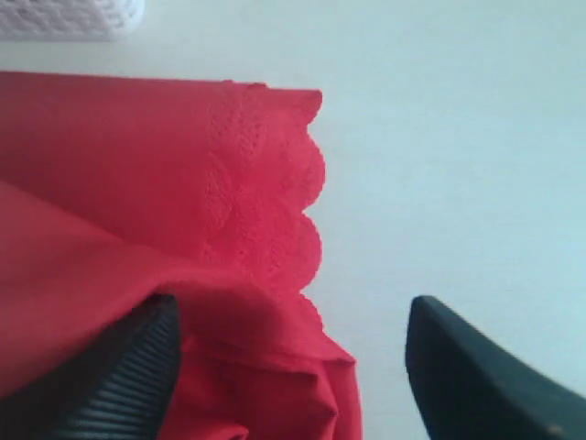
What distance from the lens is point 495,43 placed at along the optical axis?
0.699ft

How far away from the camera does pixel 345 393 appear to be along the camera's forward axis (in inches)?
7.32

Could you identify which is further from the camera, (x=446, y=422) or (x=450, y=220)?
(x=450, y=220)

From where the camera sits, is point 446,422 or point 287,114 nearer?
point 446,422

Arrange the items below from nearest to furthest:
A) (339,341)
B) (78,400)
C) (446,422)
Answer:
1. (78,400)
2. (446,422)
3. (339,341)

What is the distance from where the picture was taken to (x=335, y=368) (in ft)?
0.605

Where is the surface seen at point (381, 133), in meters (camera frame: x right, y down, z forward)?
(0.041, -0.031, 0.206)

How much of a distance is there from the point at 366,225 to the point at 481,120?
0.237 ft

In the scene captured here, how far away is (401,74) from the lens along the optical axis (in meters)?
0.210

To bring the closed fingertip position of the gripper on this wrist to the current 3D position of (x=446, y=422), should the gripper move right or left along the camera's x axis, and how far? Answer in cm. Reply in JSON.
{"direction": "right", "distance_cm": 3.1}

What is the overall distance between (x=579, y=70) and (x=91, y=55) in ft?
0.740

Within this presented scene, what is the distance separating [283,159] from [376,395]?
0.107 m

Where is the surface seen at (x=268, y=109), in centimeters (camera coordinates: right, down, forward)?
(-1.0, -4.0, 19.4)

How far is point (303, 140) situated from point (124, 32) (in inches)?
3.71

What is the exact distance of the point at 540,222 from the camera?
20.4 centimetres

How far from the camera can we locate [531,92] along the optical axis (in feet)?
0.693

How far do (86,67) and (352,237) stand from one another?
142 mm

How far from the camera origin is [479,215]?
0.204 meters

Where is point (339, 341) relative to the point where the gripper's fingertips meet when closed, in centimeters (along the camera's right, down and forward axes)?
(1.9, 2.6, 7.4)

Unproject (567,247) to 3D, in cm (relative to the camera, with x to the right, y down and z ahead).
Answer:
(12.3, 2.0, 20.4)

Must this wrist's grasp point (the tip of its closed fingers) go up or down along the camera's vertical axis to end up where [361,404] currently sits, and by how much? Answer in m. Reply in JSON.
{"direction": "down", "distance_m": 0.052}

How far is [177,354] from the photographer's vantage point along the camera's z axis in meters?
0.117

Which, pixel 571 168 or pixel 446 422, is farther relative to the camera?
pixel 571 168

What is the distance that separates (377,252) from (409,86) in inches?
3.06

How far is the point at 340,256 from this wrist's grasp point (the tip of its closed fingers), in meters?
0.082

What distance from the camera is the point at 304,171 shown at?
0.197 meters

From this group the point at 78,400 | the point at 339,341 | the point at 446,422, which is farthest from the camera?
the point at 339,341
